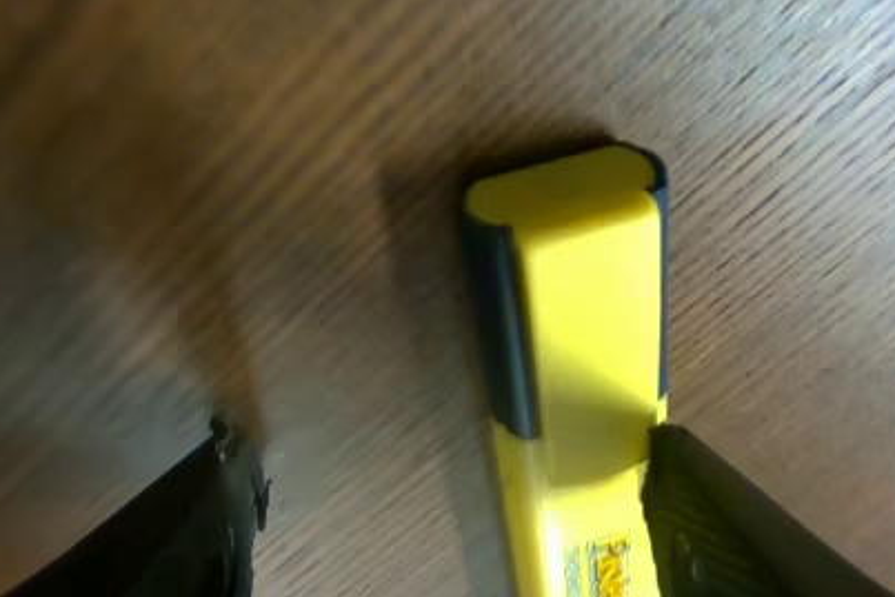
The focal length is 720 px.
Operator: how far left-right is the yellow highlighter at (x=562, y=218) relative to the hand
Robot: 1.1 cm right
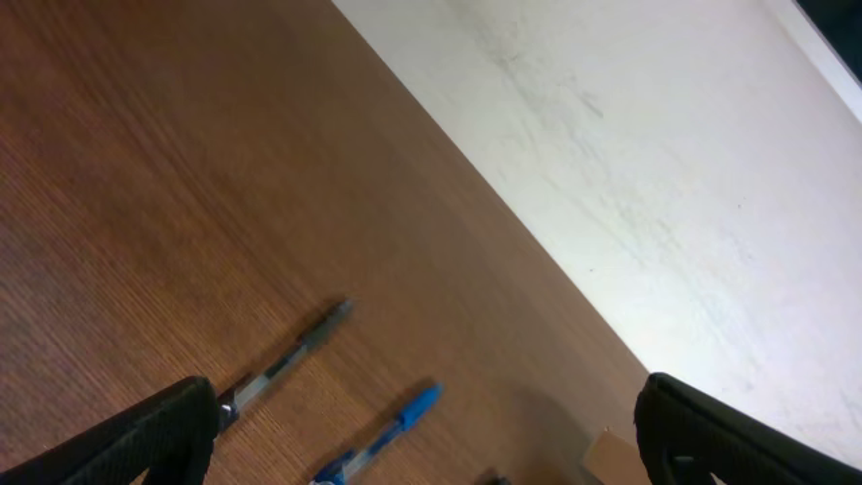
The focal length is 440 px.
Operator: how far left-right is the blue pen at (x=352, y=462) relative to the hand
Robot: 4.4 cm left
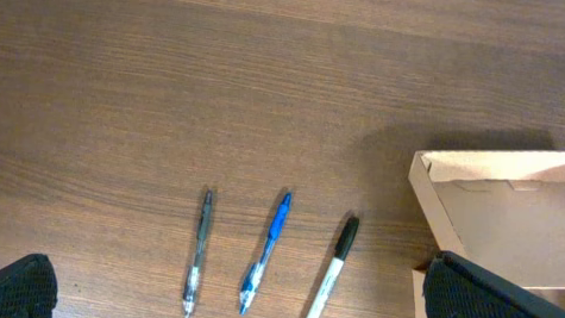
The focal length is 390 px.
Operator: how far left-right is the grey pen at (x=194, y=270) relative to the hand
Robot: 5.7 cm left
